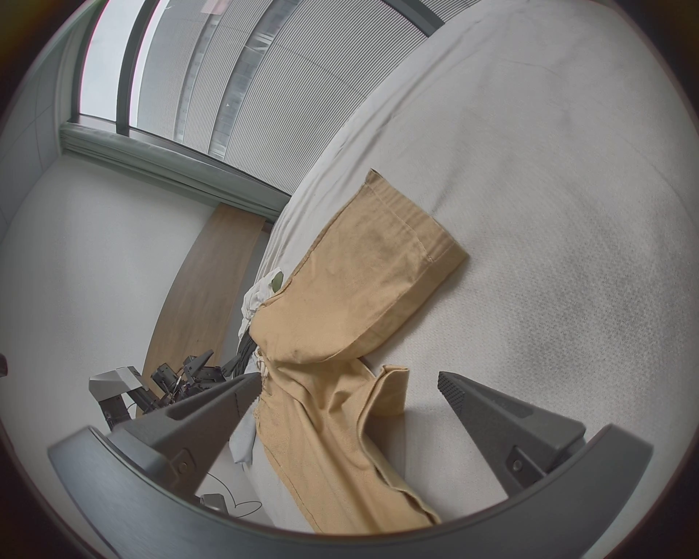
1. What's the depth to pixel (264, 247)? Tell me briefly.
52.9 in, roughly.
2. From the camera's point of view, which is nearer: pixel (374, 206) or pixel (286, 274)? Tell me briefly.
Closer: pixel (374, 206)
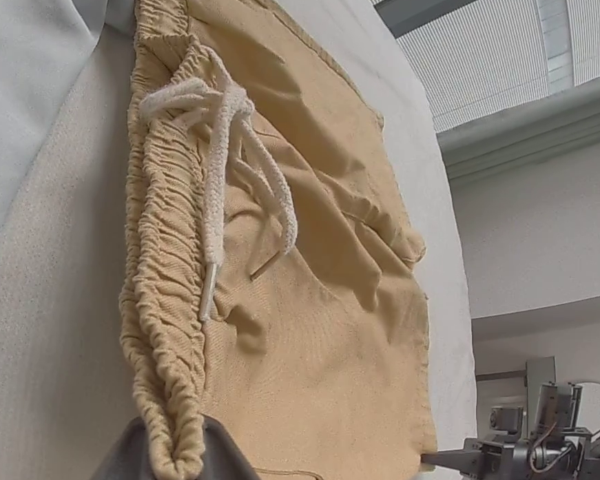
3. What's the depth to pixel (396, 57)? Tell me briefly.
42.4 in, roughly.
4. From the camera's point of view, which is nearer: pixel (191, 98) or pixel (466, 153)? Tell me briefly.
Closer: pixel (191, 98)
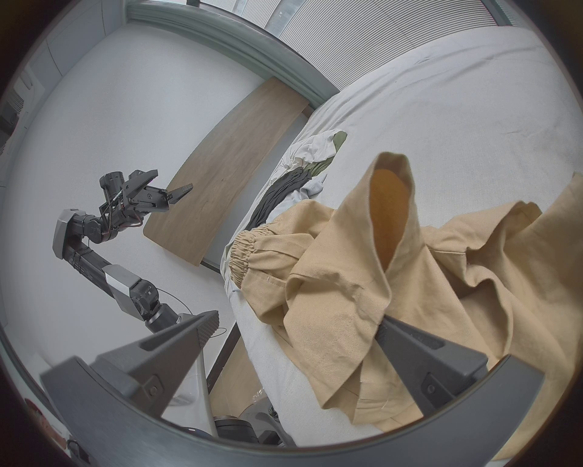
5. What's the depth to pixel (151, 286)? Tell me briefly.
12.3 in, roughly.
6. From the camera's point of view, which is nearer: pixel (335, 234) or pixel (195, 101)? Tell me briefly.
Closer: pixel (335, 234)
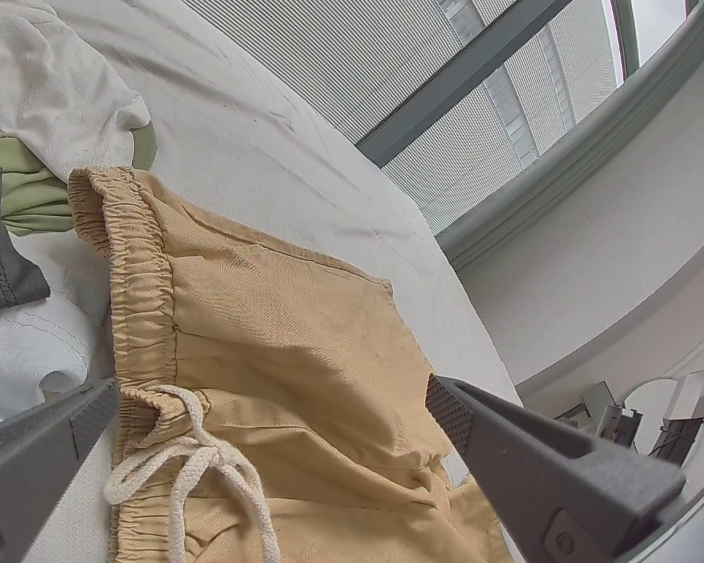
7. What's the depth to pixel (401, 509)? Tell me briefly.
10.7 in, roughly.
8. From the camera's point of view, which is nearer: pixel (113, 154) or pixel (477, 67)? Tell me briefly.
Closer: pixel (113, 154)
